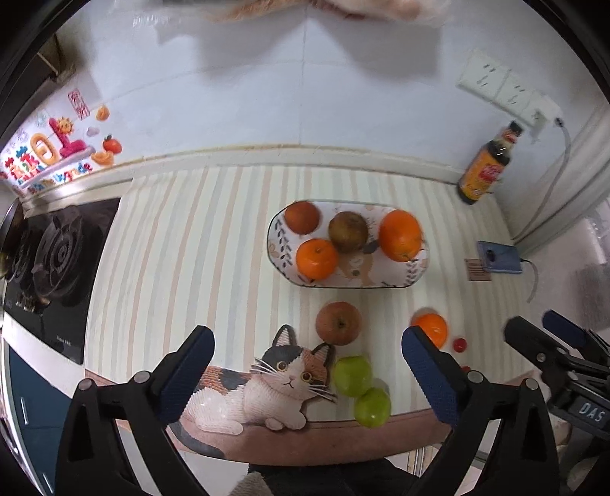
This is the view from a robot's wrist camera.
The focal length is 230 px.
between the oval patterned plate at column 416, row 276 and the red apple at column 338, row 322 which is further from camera It would be the oval patterned plate.
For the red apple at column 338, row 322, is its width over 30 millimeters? yes
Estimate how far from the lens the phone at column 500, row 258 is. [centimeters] Looks like 40.7 centimeters.
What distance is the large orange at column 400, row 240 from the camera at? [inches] Maybe 13.0 inches.
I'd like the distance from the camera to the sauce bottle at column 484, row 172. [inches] The depth is 14.6 inches.
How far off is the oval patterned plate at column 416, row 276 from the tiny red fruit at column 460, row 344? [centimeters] Just about 15.0 centimeters.
